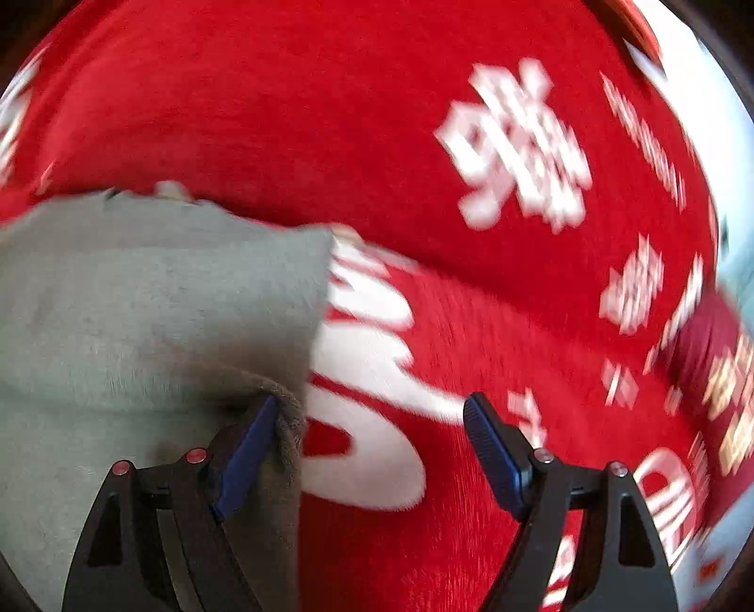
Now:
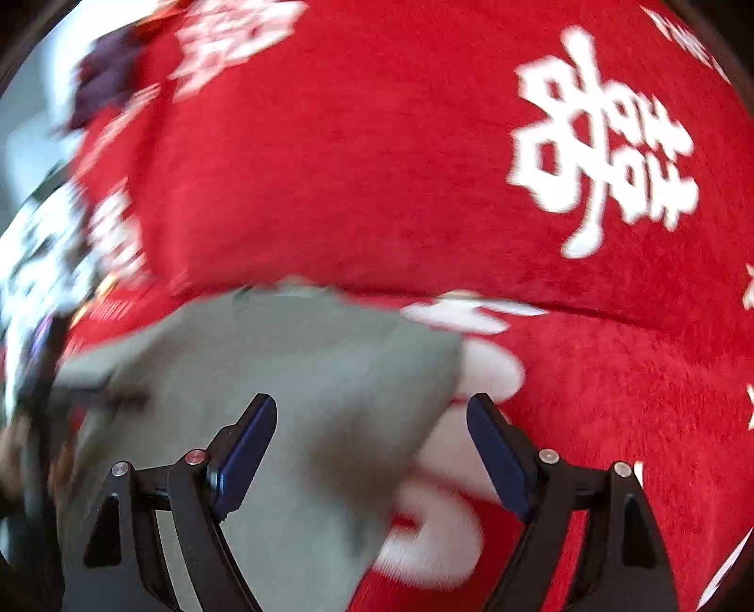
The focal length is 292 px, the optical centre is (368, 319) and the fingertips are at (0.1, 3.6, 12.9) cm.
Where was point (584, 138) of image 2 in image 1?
[508, 134]
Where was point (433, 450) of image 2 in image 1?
[341, 367]
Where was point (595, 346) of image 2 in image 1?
[474, 309]
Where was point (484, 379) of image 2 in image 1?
[377, 309]
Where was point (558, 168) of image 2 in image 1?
[480, 148]
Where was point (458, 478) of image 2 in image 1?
[371, 395]
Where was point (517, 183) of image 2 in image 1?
[445, 147]
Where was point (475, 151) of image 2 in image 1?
[420, 107]
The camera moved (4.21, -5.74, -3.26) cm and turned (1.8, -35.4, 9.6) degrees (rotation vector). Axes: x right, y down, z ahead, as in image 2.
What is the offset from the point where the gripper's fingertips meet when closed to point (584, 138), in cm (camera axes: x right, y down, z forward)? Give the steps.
Same point in image 1: (508, 134)
Lens distortion: too large to triangulate
Depth ~ 13.5 cm
Right of the camera ~ 15.6 cm
Down from the camera ~ -13.2 cm
From the fingertips = (right, down, depth) - fingertips = (15.6, -13.2, 13.5) - (0.1, 3.6, 12.9) = (15.5, -16.8, 0.6) cm
Between the fingers? no
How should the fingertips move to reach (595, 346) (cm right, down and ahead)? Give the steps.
Same point in image 1: (474, 309)
Lens distortion: too large to triangulate
Depth ~ 20.0 cm
Right of the camera ~ 20.2 cm
Down from the camera ~ 2.4 cm
From the fingertips = (right, down, depth) - fingertips = (20.2, 2.4, 20.0) - (0.1, 3.6, 12.9) = (20.1, -1.2, 7.1) cm
Between the fingers? no
